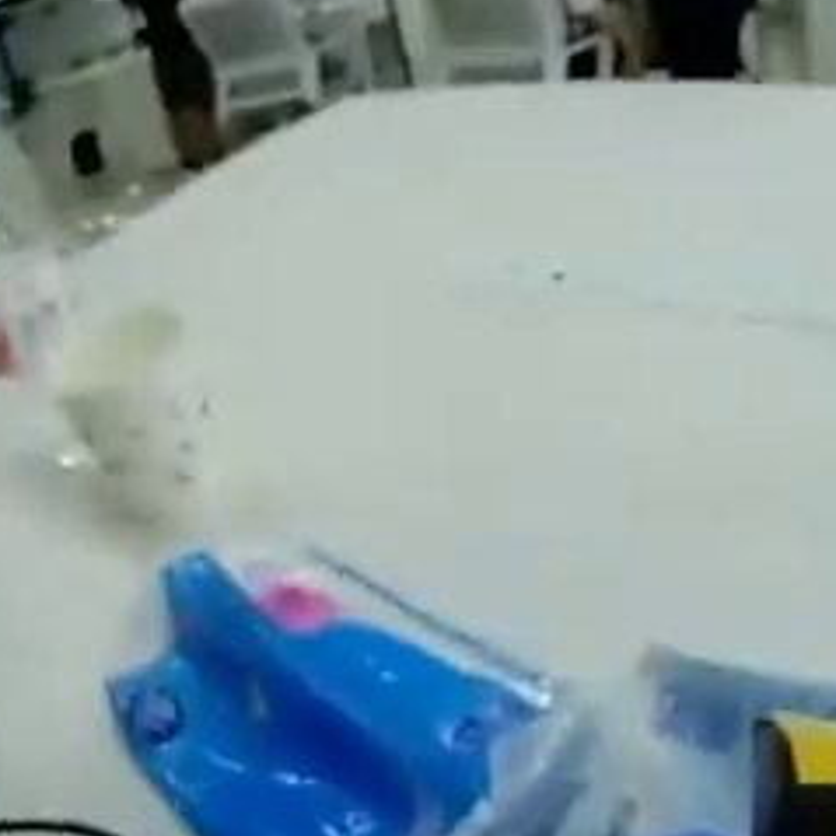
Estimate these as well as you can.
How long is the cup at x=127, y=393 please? 9.6 centimetres
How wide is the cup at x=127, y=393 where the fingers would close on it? 5.7 centimetres
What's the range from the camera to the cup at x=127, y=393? 28.6 centimetres
